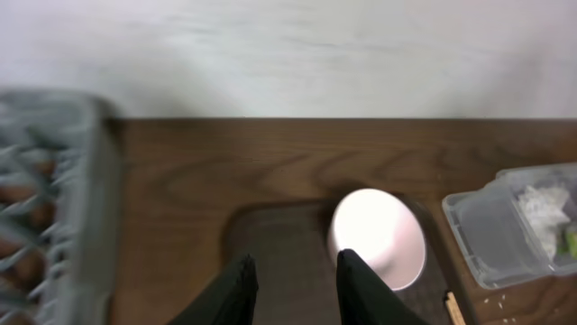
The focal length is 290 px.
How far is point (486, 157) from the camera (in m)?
0.544
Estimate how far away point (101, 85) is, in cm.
32.5
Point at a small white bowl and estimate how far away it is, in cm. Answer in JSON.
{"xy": [375, 228], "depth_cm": 38.2}
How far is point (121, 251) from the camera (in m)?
0.302
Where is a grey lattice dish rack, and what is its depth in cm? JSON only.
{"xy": [59, 154], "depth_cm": 31.4}
